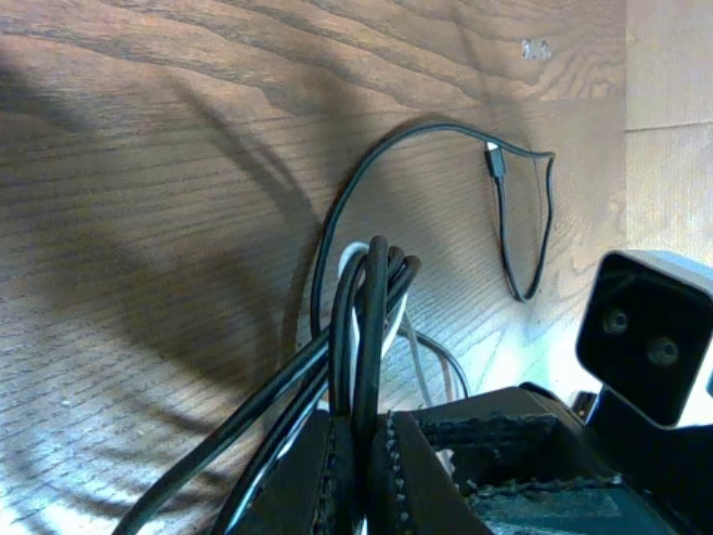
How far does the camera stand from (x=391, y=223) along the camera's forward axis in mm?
264

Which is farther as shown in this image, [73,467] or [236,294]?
[236,294]

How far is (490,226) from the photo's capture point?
0.376 metres

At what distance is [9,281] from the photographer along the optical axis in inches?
4.87

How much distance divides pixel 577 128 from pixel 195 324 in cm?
56.0

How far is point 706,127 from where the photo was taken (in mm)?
787

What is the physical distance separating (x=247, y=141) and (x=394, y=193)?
4.07 inches

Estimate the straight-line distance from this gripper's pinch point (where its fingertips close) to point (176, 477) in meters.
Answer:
0.091

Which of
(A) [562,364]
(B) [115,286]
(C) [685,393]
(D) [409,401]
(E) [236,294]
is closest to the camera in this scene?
(C) [685,393]

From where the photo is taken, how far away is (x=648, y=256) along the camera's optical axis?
0.144m

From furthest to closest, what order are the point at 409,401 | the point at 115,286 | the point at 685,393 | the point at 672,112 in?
1. the point at 672,112
2. the point at 409,401
3. the point at 115,286
4. the point at 685,393

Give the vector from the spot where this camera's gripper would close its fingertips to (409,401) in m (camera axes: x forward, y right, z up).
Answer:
(0.192, 0.031, -0.046)

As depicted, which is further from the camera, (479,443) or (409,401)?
(409,401)

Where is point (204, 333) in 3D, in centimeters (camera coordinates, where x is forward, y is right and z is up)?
(17.1, -5.4, -2.3)

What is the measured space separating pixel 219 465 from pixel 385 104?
7.44 inches

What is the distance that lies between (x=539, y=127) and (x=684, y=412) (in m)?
0.393

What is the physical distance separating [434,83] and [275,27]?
13.2 cm

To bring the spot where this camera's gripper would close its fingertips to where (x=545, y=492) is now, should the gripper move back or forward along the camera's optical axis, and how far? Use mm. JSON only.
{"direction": "forward", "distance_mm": 23}

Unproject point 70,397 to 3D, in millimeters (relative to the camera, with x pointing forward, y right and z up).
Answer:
(137, -81, -37)

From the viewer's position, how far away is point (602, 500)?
0.119m

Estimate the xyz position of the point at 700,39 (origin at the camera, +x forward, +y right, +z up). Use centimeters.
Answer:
(76.1, 55.3, 36.7)

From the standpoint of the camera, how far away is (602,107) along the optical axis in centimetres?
69.9

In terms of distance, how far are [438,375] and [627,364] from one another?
0.597ft

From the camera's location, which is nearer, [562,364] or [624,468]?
[624,468]

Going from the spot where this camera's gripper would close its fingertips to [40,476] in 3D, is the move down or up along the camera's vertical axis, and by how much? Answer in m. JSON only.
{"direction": "down", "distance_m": 0.023}

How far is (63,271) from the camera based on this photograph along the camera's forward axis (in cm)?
13.4

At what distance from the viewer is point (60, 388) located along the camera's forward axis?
0.134 m
